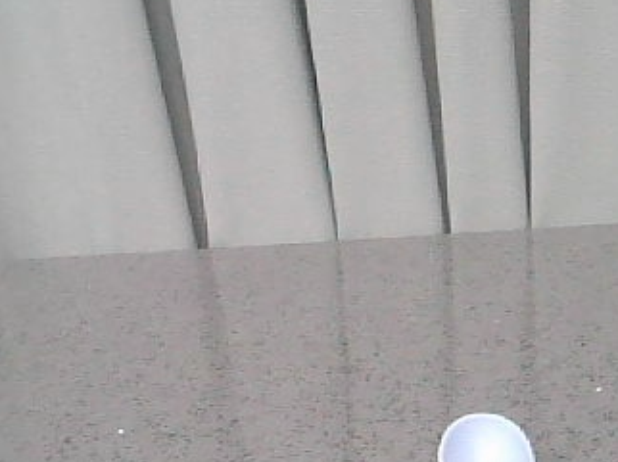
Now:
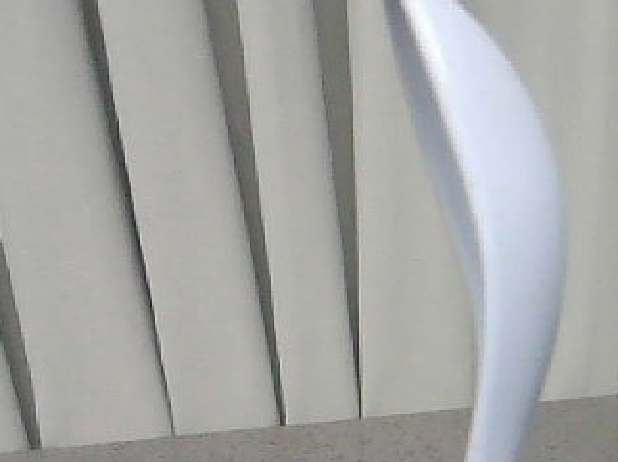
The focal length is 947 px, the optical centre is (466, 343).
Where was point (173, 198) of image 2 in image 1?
out of view
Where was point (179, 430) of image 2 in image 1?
[344, 234]
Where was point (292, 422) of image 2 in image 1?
[459, 230]
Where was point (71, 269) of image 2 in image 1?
[240, 50]
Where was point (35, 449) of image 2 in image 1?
[202, 249]
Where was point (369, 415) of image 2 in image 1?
[540, 225]
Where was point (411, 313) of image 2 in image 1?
[587, 107]
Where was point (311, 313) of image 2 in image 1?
[480, 105]
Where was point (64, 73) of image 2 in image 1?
out of view
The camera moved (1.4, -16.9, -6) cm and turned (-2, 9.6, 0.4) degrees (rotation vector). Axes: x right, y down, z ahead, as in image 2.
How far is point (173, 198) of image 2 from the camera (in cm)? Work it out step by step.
Match in image 1: out of view, so can't triangulate
Estimated depth ≈ 65.6 cm
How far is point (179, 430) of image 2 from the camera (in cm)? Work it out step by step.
Match in image 1: (344, 234)
Lens distortion: small
Without the rotation = (344, 234) rotated by (2, -9.6, -0.4) degrees = (176, 197)
Parallax in y = 197 - 430 = -233 px
Pixels from centre = 197 - 343 = -146 px
Depth = (focal length * move down - pixels from centre * move ahead) / parallax = (947 * (-16.9) - (-146) * (-6)) / (-233) = (-16004.3 - 876) / (-233) = -16880.3 / (-233) = 72.4 cm
